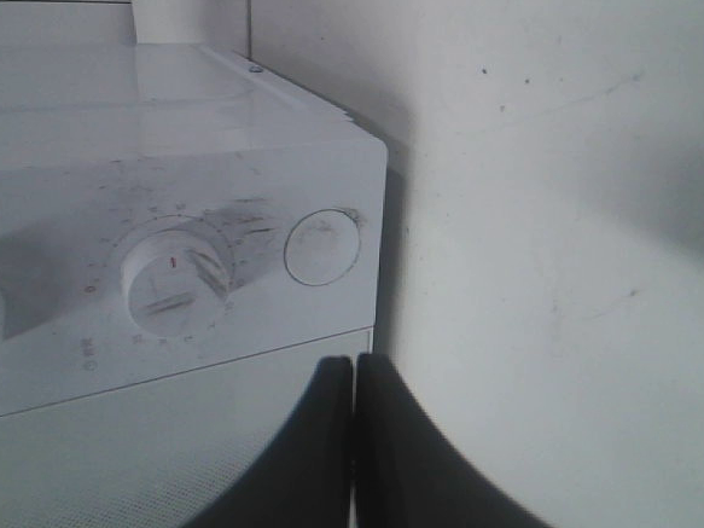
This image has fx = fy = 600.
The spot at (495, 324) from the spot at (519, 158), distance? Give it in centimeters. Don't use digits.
six centimetres

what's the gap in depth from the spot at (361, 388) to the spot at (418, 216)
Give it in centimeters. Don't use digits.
seventeen centimetres

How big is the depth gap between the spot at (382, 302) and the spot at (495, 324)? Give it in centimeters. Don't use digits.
eight centimetres

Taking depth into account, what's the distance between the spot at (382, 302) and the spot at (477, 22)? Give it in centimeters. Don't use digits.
fifteen centimetres

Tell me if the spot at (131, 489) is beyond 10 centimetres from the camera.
yes

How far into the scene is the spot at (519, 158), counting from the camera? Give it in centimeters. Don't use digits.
twenty centimetres

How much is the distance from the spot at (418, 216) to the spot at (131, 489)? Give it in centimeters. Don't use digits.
seventeen centimetres

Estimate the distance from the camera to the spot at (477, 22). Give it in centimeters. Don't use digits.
twenty-one centimetres

